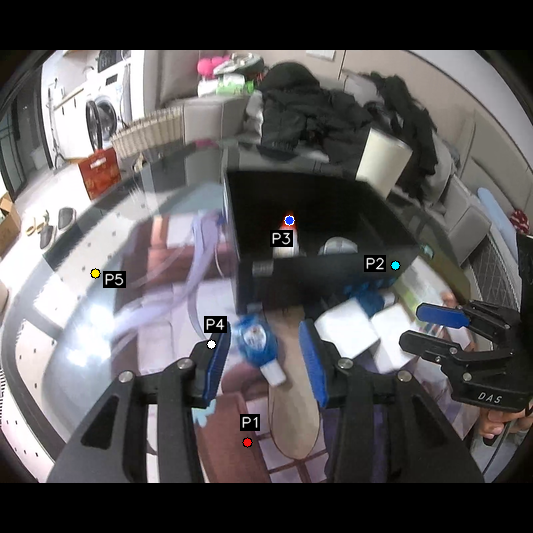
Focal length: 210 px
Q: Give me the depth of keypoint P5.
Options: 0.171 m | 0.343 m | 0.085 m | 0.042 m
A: 0.171 m
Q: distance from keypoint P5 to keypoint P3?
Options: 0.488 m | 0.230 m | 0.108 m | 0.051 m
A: 0.230 m
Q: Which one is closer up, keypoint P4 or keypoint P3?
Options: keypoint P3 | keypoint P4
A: keypoint P4
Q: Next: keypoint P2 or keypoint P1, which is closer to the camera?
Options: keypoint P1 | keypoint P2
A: keypoint P1
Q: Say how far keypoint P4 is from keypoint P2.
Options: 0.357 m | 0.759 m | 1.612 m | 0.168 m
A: 0.168 m
